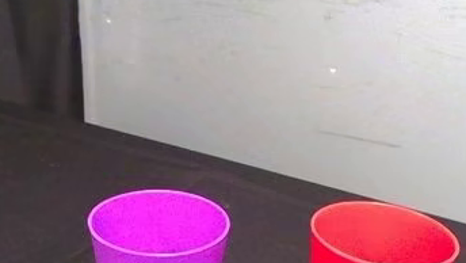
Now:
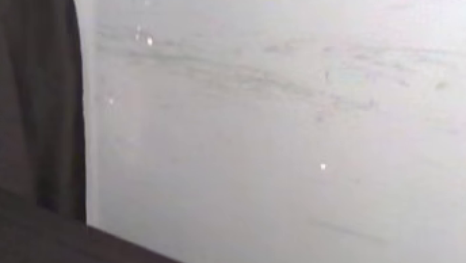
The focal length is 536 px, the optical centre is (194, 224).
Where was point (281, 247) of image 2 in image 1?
[288, 162]
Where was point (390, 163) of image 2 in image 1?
[404, 59]
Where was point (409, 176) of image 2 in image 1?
[424, 72]
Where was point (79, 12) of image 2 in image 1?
out of view
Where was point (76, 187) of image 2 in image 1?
[74, 115]
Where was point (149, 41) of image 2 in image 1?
out of view
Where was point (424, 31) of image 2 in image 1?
out of view
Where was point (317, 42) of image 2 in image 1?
out of view
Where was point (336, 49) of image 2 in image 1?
out of view
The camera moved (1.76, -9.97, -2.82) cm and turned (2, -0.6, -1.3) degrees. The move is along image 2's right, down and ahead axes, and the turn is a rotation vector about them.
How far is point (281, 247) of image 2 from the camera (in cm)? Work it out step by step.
In image 1: (288, 162)
Lens distortion: small
Without the rotation = (288, 162) rotated by (-2, 0.6, 1.3) degrees = (295, 183)
Parallax in y = 183 - 247 = -64 px
Pixels from centre = 183 - 224 = -41 px
Depth = (focal length × move down - pixels from centre × move ahead) / parallax = (536 × (-9.97) - (-41) × (-2.82)) / (-64) = (-5343.92 - 115.62) / (-64) = -5459.54 / (-64) = 85.3 cm
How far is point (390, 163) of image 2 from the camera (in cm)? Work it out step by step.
In image 1: (404, 59)
Lens distortion: small
Without the rotation = (404, 59) rotated by (-2, 0.6, 1.3) degrees = (412, 83)
Parallax in y = 83 - 163 = -80 px
Pixels from centre = 83 - 224 = -141 px
Depth = (focal length × move down - pixels from centre × move ahead) / parallax = (536 × (-9.97) - (-141) × (-2.82)) / (-80) = (-5343.92 - 397.62) / (-80) = -5741.54 / (-80) = 71.8 cm
